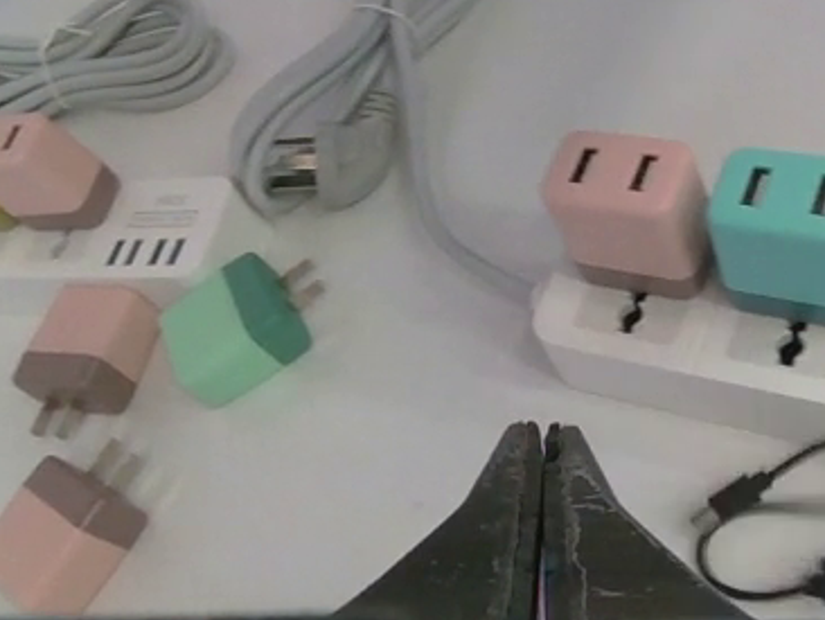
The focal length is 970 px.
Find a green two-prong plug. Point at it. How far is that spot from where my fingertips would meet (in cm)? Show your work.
Where the fingertips would meet: pixel (544, 446), depth ≈ 14.9 cm
Green two-prong plug: pixel (235, 332), depth ≈ 34.8 cm
Forward = object depth − fingertip depth = 34.8 − 14.9 = 19.9 cm
Right of the fingertips ≈ -11.3 cm
Down from the fingertips ≈ -1.7 cm
Distance = √(forward² + right² + down²) = √(19.9² + (-11.3)² + (-1.7)²) = 22.9 cm
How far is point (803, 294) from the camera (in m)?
0.260
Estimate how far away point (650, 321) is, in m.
0.291
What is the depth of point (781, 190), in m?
0.244
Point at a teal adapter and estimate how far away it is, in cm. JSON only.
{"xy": [799, 226], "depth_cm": 23.8}
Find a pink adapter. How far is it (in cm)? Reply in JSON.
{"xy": [21, 158], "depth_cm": 36.3}
